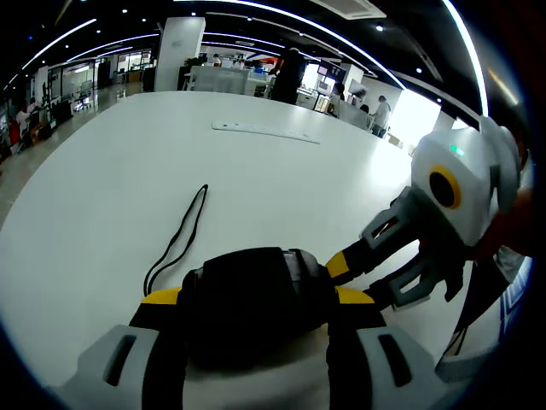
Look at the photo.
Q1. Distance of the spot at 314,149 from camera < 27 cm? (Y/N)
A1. N

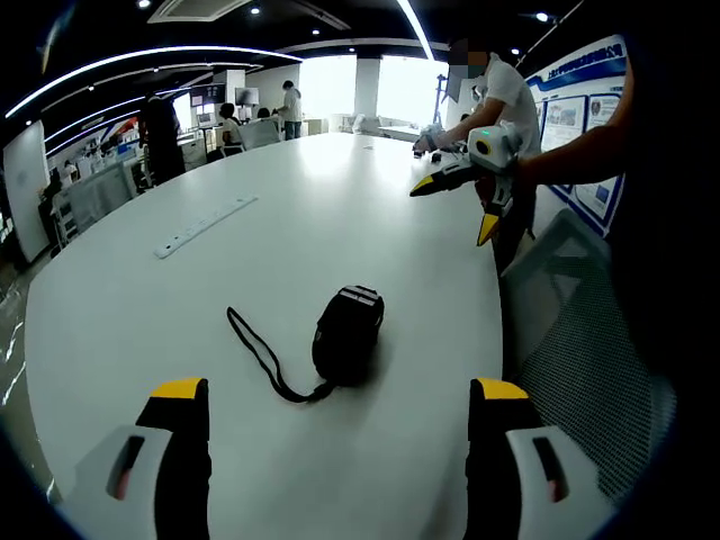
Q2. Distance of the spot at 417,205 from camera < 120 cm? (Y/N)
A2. Y

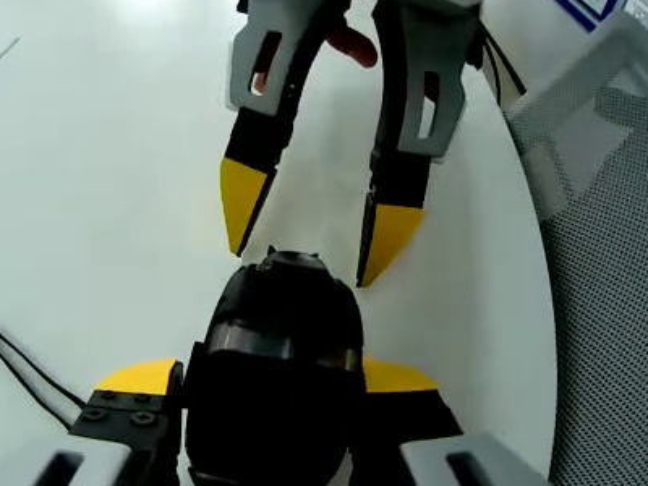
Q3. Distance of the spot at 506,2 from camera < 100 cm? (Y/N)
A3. N

